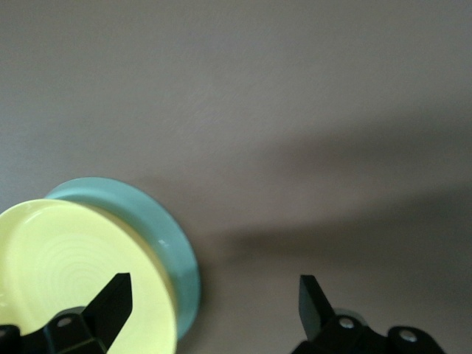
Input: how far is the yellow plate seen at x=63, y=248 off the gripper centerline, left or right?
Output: left by 14.1 cm
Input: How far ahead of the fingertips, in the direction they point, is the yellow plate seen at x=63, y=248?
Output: 8.3 cm
